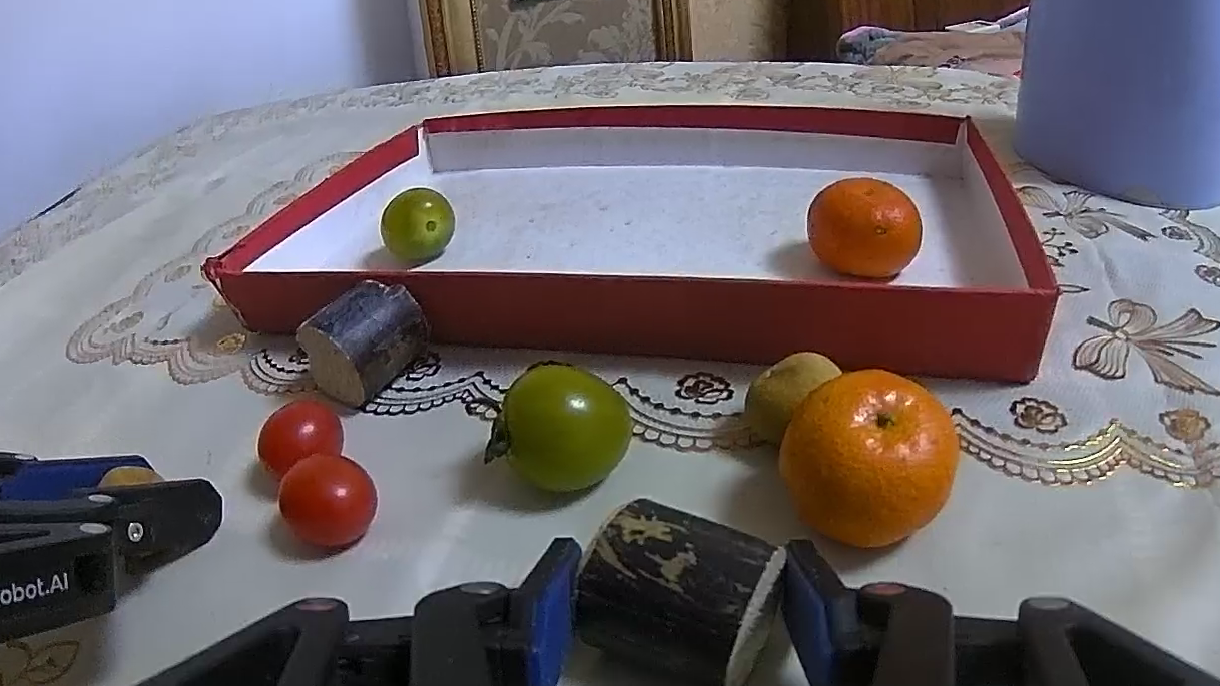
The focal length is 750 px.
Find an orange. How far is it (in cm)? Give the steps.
Location: (871, 446)
Endpoints: (833, 538), (905, 379)
Apparent size = sqrt((905 - 833)^2 + (538 - 379)^2) = 175 px
Physical size: about 4.2 cm
Depth = focal length * physical size / apparent size = 750 * 4.2 / 175 = 18.0 cm
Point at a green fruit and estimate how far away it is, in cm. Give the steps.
Location: (560, 428)
Endpoints: (503, 399), (621, 458)
Apparent size = sqrt((621 - 503)^2 + (458 - 399)^2) = 132 px
Physical size: about 3.5 cm
Depth = focal length * physical size / apparent size = 750 * 3.5 / 132 = 19.9 cm
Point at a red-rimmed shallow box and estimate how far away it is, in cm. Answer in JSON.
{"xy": [643, 228], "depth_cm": 33.7}
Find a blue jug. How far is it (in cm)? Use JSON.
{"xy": [1139, 79], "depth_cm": 33.2}
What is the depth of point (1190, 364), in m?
0.229
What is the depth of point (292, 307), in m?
0.268
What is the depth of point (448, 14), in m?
0.901
